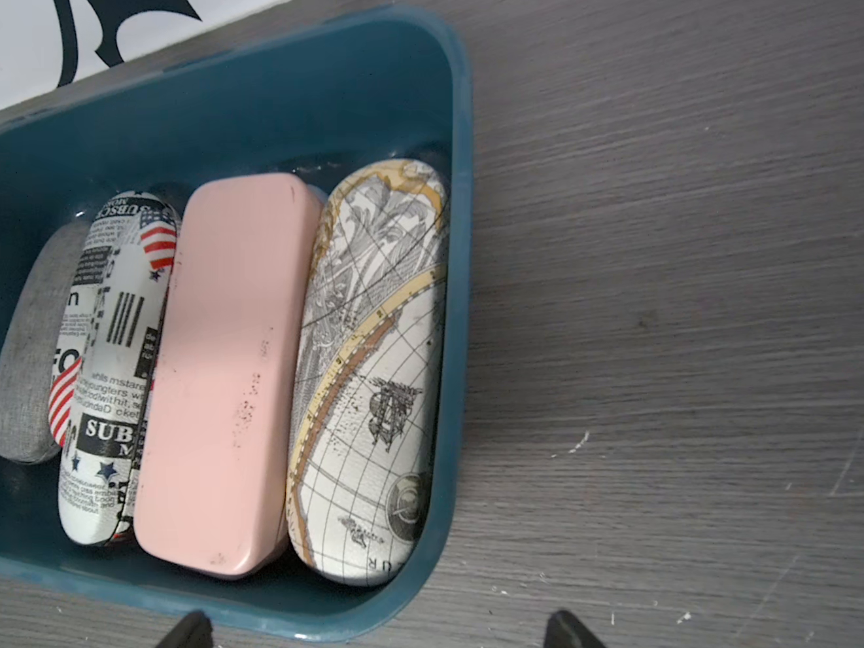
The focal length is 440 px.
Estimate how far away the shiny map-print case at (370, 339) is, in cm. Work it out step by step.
Actual span ≈ 15.5 cm
Edges: (347, 583), (388, 159)
Span in the image = sqrt((388 - 347)^2 + (583 - 159)^2) = 426 px
Distance = focal length * actual span / span in the image = 440 * 15.5 / 426 = 16.0 cm
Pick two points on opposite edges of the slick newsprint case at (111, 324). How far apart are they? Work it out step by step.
Actual span ≈ 19.9 cm
Edges: (76, 543), (133, 191)
Span in the image = sqrt((133 - 76)^2 + (543 - 191)^2) = 357 px
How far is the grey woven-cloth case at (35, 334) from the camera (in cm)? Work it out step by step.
Actual span ≈ 14.6 cm
Edges: (17, 462), (50, 236)
Span in the image = sqrt((50 - 17)^2 + (462 - 236)^2) = 228 px
Distance = focal length * actual span / span in the image = 440 * 14.6 / 228 = 28.2 cm
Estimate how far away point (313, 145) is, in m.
0.260
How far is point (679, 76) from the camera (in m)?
0.220
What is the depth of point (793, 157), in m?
0.194
